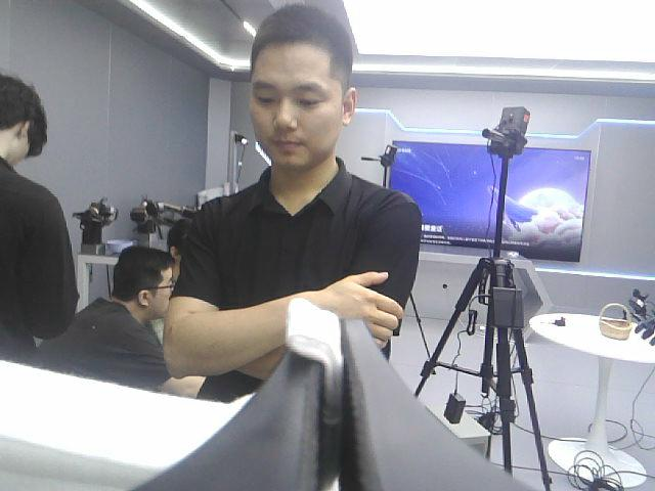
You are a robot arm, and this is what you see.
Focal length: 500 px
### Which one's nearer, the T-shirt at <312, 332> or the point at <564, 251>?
The T-shirt at <312, 332>

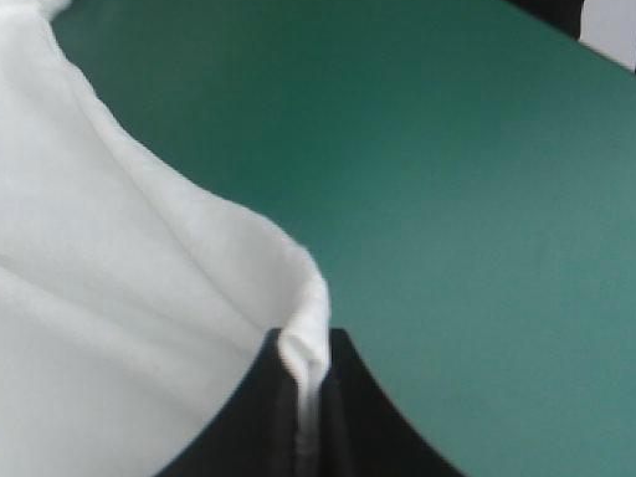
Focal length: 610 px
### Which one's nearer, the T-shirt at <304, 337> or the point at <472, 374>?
The T-shirt at <304, 337>

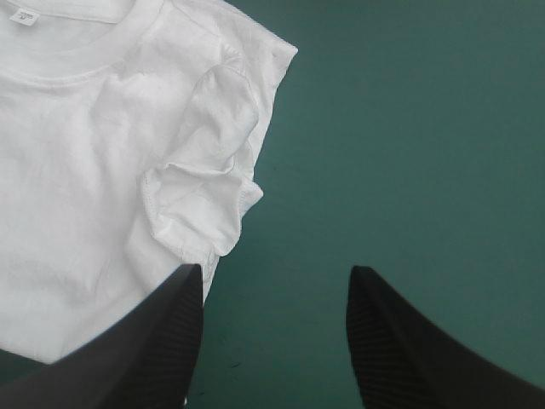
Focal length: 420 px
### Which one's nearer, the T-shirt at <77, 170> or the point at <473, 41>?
The T-shirt at <77, 170>

